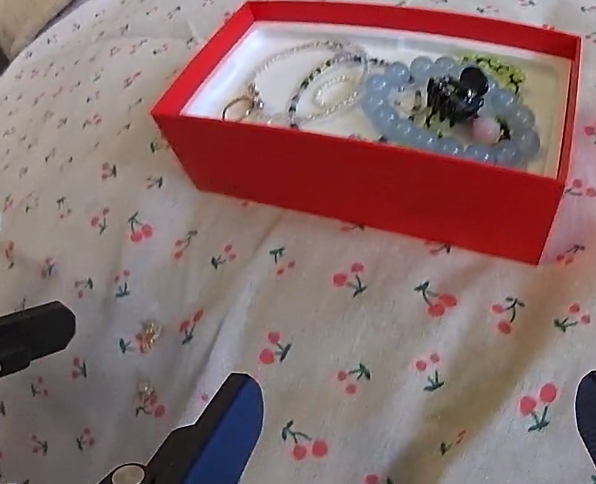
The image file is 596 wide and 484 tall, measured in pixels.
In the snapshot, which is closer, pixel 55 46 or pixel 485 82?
pixel 485 82

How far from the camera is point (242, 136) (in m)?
0.19

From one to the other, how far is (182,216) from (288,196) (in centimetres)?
6.4

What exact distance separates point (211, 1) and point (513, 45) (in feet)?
0.80

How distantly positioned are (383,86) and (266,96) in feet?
0.19

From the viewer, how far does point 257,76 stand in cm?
23.3

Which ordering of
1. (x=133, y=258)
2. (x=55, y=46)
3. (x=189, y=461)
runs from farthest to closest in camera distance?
(x=55, y=46) → (x=133, y=258) → (x=189, y=461)

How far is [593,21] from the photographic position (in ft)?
0.75

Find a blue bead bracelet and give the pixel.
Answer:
(458,134)

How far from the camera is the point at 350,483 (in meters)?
0.15

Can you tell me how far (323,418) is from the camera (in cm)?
16.9

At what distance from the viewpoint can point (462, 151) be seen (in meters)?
0.17

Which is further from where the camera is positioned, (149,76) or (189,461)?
(149,76)

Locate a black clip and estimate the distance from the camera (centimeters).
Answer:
[458,92], 17.3 centimeters

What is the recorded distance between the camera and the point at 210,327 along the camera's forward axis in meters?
0.20

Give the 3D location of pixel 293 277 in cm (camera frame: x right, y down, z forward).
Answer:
(-0.2, 1.5, 20.1)

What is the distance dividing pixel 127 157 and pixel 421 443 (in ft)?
0.72

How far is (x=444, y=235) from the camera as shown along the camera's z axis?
18.7cm

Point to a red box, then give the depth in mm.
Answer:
(365, 181), 179 mm

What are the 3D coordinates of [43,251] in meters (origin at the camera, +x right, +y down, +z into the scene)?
(-0.155, 0.005, 0.257)
